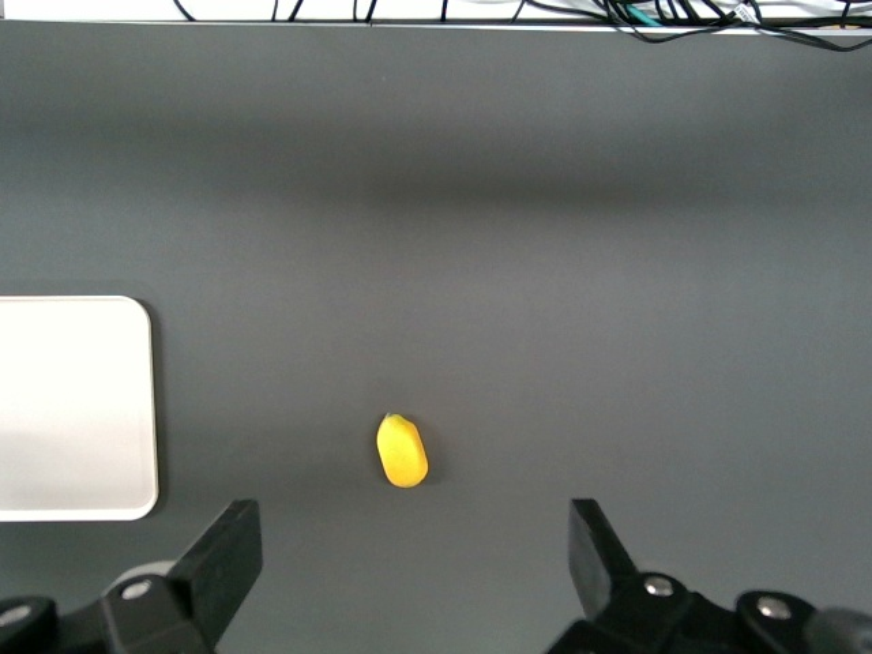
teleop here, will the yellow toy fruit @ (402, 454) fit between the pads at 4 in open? yes
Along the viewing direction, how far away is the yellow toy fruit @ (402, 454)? From the viewpoint of this photo, the yellow toy fruit @ (402, 454) is 22.9 in away.
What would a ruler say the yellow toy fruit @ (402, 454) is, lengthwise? Measured along its longest side, the yellow toy fruit @ (402, 454) is about 3.3 in.
